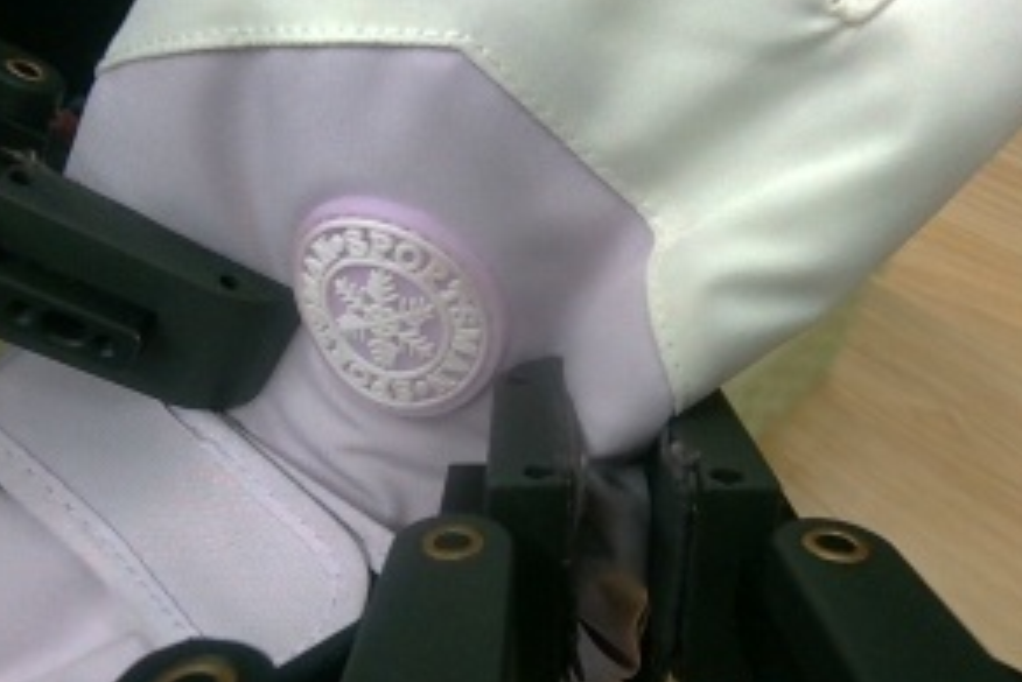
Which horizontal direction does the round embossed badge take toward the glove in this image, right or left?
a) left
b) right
b) right
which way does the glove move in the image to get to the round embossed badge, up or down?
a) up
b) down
b) down
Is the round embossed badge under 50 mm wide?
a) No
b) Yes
b) Yes
